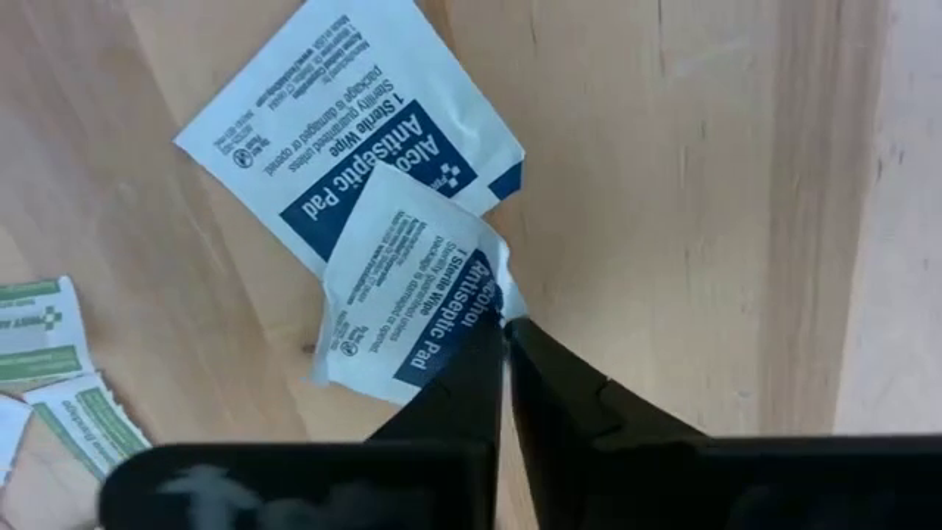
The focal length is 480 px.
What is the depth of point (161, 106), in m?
0.083
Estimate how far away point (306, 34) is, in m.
0.077
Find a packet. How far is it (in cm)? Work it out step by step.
Location: (355, 96)
Edges: (276, 236), (451, 53)
Apparent size = √((451 − 276)² + (236 − 53)²) = 253 px
True size ≈ 4.7 cm
Depth = focal length × true size / apparent size = 480 × 4.7 / 253 = 8.9 cm
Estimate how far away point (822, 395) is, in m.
0.110
